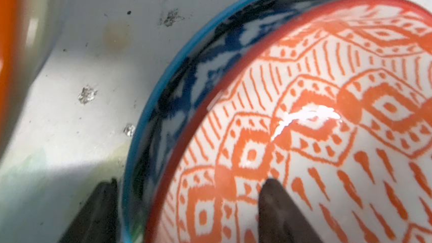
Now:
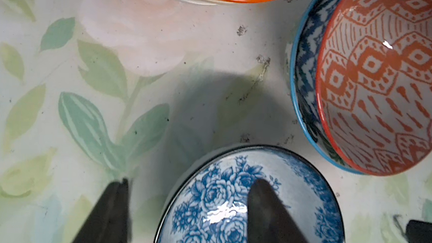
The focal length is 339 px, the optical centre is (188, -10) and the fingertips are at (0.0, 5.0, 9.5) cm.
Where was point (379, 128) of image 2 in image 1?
[325, 231]
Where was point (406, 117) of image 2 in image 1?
[368, 212]
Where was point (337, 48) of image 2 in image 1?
[249, 104]
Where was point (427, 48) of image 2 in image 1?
[406, 97]
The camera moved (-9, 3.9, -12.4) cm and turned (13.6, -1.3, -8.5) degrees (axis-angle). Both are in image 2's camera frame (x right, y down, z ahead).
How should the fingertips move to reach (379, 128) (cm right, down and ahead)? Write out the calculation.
Match in image 1: (325, 231)
Lens distortion: small
Without the rotation = (325, 231) rotated by (-13.6, 1.3, 8.5) degrees = (316, 409)
Shift in y = 409 - 128 = 281 px
Pixels from centre = 409 - (-10) = 419 px
Depth = (focal length * move down - pixels from centre * move ahead) / shift = (339 * 3.9 - 419 * (-12.4)) / 281 = (1322.1 - (-5195.6)) / 281 = 6517.7 / 281 = 23.2 cm
Right of the camera: about 13.1 cm
Down from the camera: about 8.8 cm
Offset = (right, down, depth) - fingertips = (13.1, 8.8, 23.2) - (0.0, 5.0, 9.5) = (13.1, 3.8, 13.7) cm
Between the fingers? no
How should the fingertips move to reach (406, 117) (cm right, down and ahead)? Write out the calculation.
Match in image 1: (368, 212)
Lens distortion: small
Without the rotation = (368, 212) rotated by (-13.6, 1.3, 8.5) degrees = (372, 390)
Shift in y = 390 - 117 = 273 px
Pixels from centre = 390 - (-10) = 400 px
Depth = (focal length * move down - pixels from centre * move ahead) / shift = (339 * 3.9 - 400 * (-12.4)) / 273 = (1322.1 - (-4960)) / 273 = 6282.1 / 273 = 23.0 cm
Right of the camera: about 14.8 cm
Down from the camera: about 8.0 cm
Offset = (right, down, depth) - fingertips = (14.8, 8.0, 23.0) - (0.0, 5.0, 9.5) = (14.8, 3.0, 13.5) cm
Between the fingers? no
